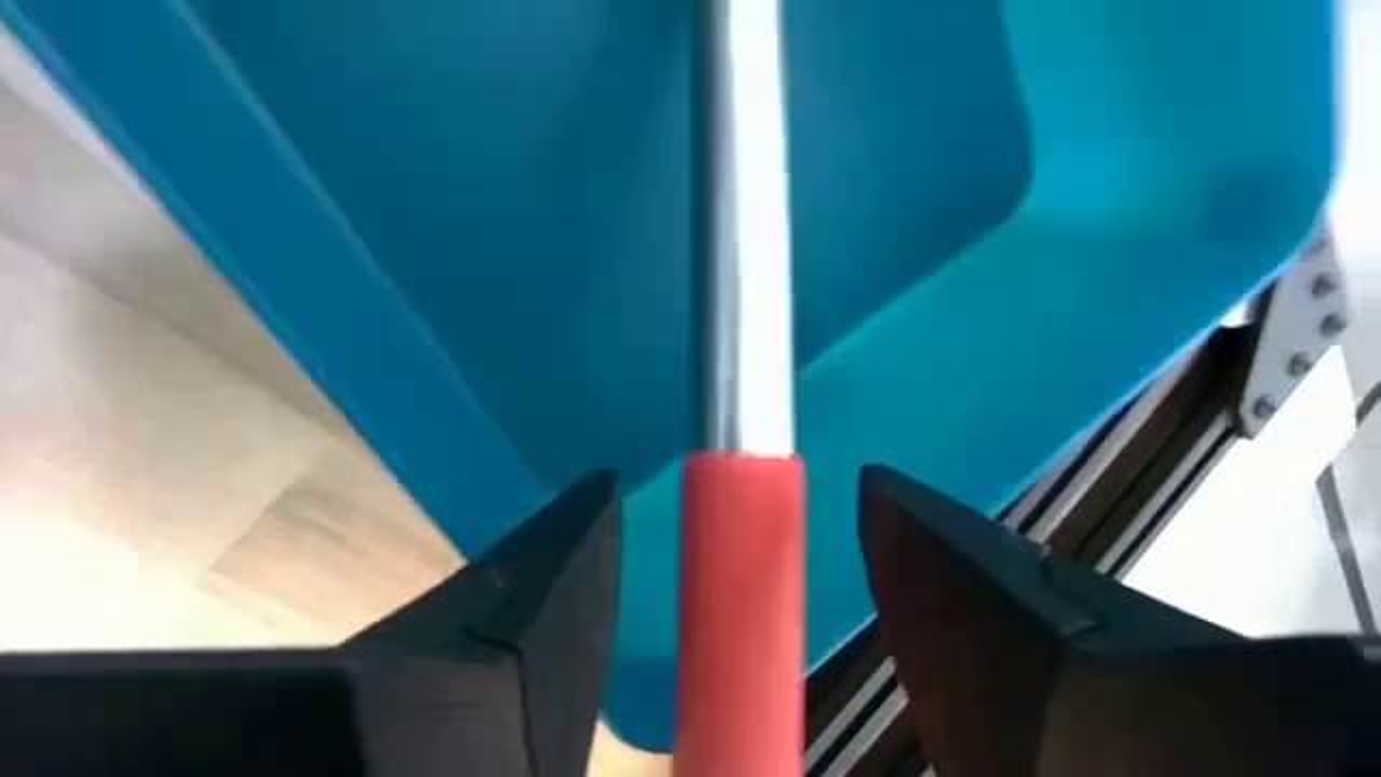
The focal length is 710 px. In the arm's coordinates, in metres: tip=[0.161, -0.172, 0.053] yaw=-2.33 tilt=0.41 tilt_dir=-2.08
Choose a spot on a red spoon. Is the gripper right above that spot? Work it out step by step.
Red spoon: pixel (736, 389)
Where the gripper would land: (753, 504)
Error right in the picture ≈ -0.005 m
Error up in the picture ≈ 0.020 m
Picture right, in the arm's axes = (cos(yaw), sin(yaw)) = (cos(-2.33), sin(-2.33)) = (-0.688, -0.725)
Picture up, in the arm's axes = (-sin(yaw), cos(yaw)) = (0.725, -0.688)
Move = error right × picture right + error up × picture up = -0.005 × (-0.688, -0.725) + 0.020 × (0.725, -0.688) = (0.018, -0.010) m
Target = tip + move = (0.161, -0.172) + (0.018, -0.010) = (0.179, -0.182) m
Length of the move = √(0.018² + (-0.010)²) = 0.021 m
Lined up (within 0.02 m)? 0.021 ≥ 0.02, so no
